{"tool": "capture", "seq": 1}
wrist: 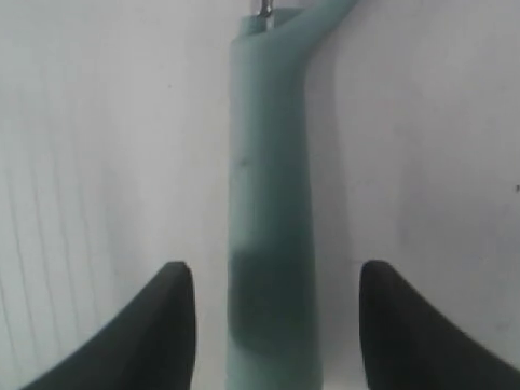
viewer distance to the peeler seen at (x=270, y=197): 12.3 cm.
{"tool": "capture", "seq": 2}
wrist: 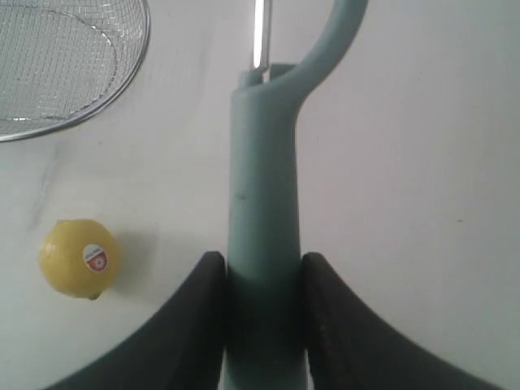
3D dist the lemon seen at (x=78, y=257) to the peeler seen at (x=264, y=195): 24.9 cm.
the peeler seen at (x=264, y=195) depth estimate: 10.6 cm.
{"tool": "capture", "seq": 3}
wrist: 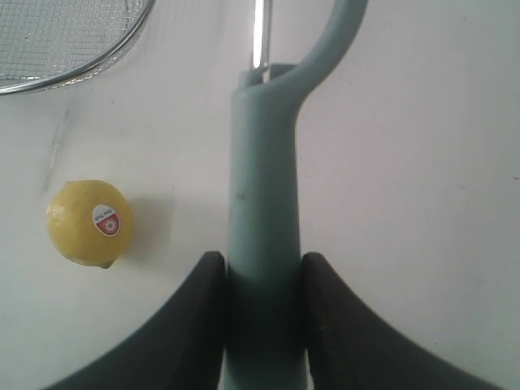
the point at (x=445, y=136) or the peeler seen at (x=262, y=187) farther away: The point at (x=445, y=136).
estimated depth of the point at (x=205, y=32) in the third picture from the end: 12.5 cm.
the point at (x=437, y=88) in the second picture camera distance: 40.3 cm.
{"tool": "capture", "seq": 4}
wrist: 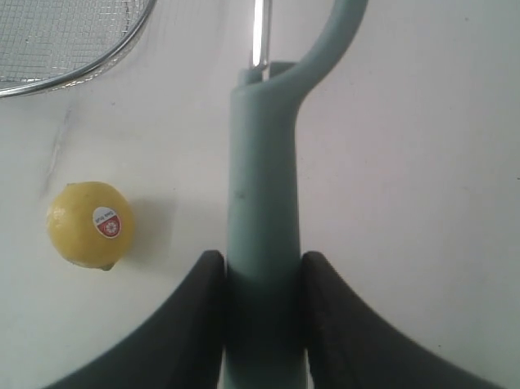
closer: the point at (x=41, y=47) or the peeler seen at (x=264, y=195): The peeler seen at (x=264, y=195).
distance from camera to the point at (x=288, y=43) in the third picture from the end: 41.5 cm.
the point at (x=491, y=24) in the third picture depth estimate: 35.3 cm.
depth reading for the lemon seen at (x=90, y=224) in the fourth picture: 27.8 cm.
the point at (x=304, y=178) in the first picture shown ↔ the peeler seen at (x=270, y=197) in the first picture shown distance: 1.0 cm.
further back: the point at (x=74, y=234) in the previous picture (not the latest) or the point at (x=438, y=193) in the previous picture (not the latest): The point at (x=438, y=193) in the previous picture (not the latest).
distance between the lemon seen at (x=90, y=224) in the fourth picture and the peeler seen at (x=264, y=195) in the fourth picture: 21.0 cm.
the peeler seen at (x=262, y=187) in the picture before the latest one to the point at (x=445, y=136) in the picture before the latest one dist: 27.6 cm.
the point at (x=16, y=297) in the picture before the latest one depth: 31.9 cm.
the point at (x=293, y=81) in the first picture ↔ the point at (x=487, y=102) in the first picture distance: 4.7 cm.
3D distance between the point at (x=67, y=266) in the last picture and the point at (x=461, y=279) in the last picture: 30.5 cm.
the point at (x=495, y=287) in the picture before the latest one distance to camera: 30.1 cm.
